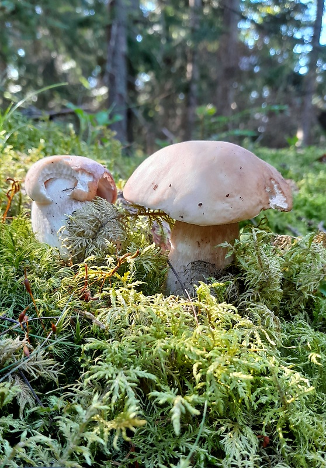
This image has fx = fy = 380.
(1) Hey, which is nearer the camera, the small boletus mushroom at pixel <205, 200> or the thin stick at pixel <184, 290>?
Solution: The small boletus mushroom.
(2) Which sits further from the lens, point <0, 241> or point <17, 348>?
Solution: Point <0, 241>.
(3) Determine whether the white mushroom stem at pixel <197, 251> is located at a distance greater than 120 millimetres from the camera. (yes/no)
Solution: Yes.
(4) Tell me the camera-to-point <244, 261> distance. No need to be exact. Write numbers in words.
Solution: Two hundred fifty-nine millimetres.
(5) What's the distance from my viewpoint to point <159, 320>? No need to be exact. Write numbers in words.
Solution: Two hundred six millimetres.
